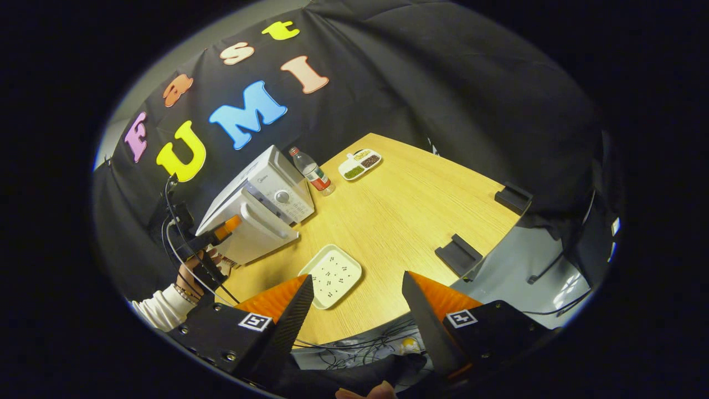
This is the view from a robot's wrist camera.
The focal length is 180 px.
what is distance between pixel [323, 313] and pixel [408, 255]
(A) 12 centimeters (B) 7 centimeters (C) 4 centimeters (D) 22 centimeters
-> D
i need the depth for pixel [355, 147]
(A) 49 centimeters (B) 76 centimeters
-> B
I'd like the distance from the camera to pixel [342, 142].
(A) 144 centimeters (B) 87 centimeters
-> B
